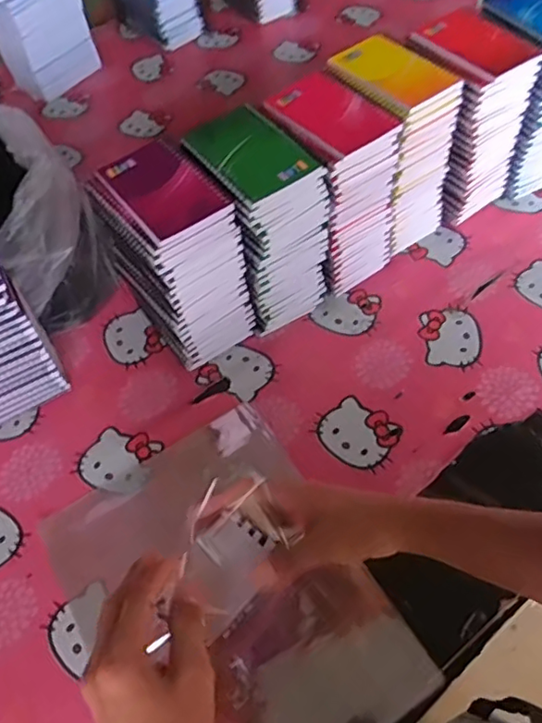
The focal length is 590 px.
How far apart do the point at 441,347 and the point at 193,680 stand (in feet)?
1.524

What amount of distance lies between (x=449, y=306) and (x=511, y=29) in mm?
339

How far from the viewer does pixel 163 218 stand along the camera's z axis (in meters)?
0.537

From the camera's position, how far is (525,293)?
0.743 metres

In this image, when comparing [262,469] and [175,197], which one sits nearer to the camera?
[175,197]

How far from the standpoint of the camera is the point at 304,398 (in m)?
0.672

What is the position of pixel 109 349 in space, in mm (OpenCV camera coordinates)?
(-200, -16, 737)

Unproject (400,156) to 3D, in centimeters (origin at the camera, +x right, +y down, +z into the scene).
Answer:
(14.3, -22.6, 64.3)

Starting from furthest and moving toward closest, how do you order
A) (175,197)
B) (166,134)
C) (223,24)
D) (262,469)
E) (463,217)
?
(223,24) > (166,134) > (463,217) > (262,469) > (175,197)

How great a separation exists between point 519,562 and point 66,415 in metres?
0.496

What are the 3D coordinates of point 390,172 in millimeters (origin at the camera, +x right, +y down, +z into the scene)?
(133, -210, 649)

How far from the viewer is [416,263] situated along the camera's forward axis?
0.780 meters

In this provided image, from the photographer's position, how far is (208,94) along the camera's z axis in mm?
1023

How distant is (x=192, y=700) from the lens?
358 mm

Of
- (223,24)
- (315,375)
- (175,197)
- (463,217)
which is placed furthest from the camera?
(223,24)

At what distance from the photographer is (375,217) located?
697 millimetres

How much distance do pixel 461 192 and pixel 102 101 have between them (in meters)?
0.666

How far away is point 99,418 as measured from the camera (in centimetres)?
68.2

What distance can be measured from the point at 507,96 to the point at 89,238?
53.7cm

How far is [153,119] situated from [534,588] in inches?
35.21

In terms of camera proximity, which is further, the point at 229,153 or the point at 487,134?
the point at 487,134

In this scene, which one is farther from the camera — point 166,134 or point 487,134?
point 166,134

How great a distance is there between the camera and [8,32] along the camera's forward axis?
0.955m
